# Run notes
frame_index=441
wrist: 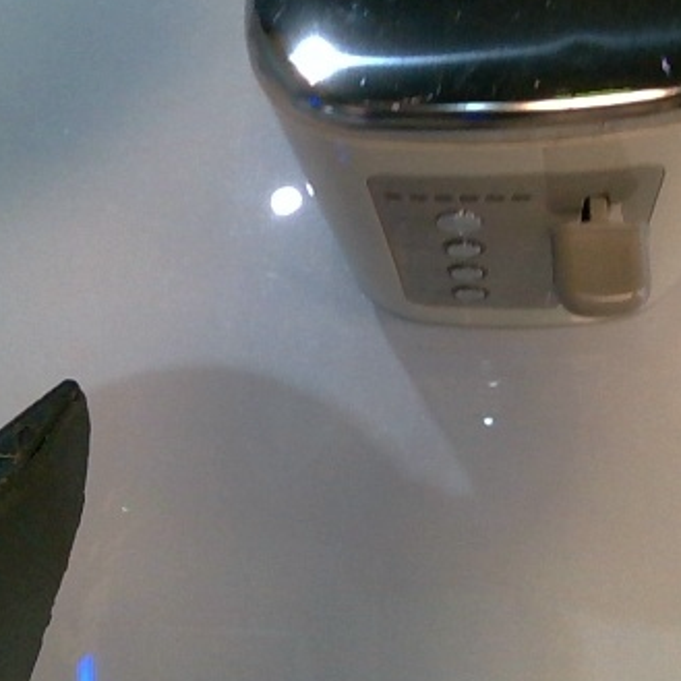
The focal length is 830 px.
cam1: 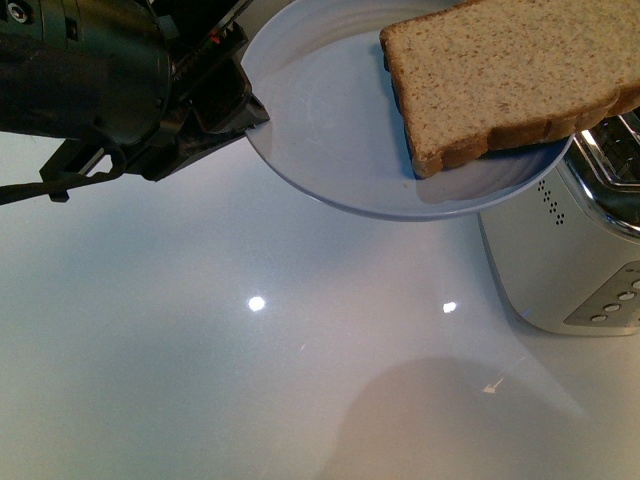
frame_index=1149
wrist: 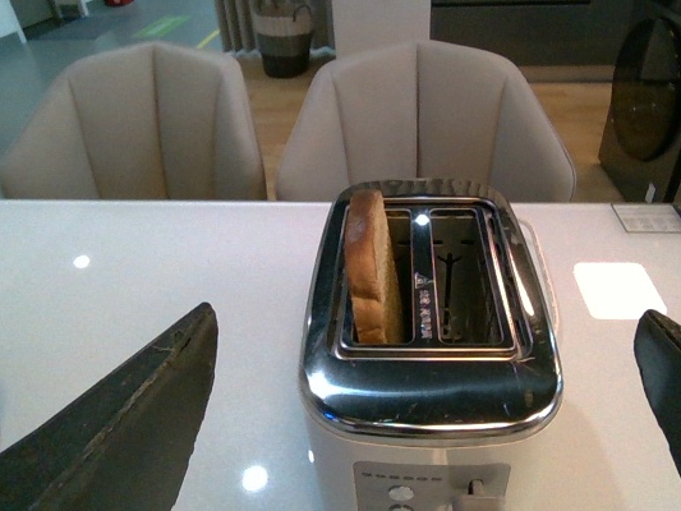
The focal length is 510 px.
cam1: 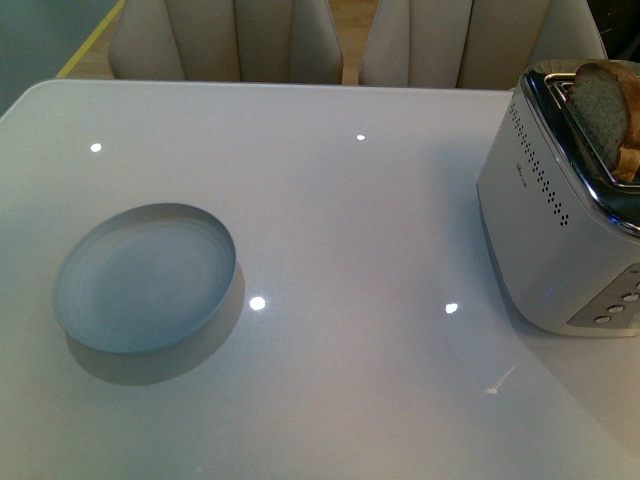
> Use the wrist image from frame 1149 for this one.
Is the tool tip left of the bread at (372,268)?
No
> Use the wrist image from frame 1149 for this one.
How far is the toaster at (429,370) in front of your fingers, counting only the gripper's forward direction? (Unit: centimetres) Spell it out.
Twelve centimetres
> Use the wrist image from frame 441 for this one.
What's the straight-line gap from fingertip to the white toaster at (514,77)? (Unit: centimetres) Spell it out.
Twelve centimetres
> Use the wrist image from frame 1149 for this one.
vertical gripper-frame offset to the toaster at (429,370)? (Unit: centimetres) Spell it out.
Fourteen centimetres down
